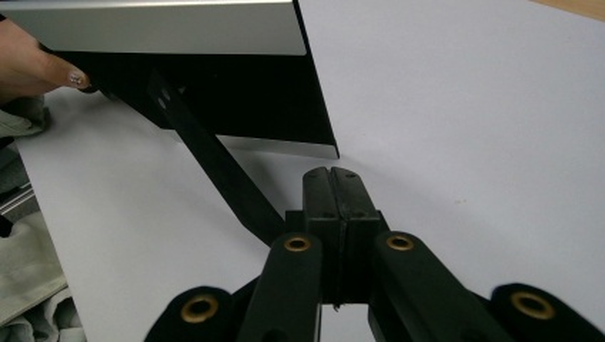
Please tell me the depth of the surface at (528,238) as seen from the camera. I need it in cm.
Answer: Around 20.3 cm.
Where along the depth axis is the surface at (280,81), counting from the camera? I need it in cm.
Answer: Around 17.6 cm.
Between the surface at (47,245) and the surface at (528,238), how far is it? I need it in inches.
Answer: Around 16.2 in.
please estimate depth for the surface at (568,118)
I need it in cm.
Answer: Around 24.7 cm.
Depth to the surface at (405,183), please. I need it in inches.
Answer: Around 9.4 in.
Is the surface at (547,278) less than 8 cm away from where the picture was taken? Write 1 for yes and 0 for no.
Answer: 0
